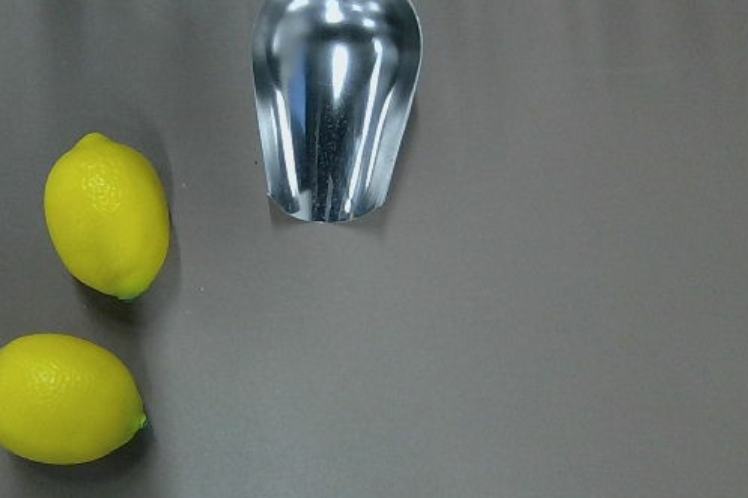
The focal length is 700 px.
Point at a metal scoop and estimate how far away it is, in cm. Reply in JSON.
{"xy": [336, 29], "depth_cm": 39.1}
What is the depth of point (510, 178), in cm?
43.1
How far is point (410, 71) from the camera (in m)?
0.40
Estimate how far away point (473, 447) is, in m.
0.42
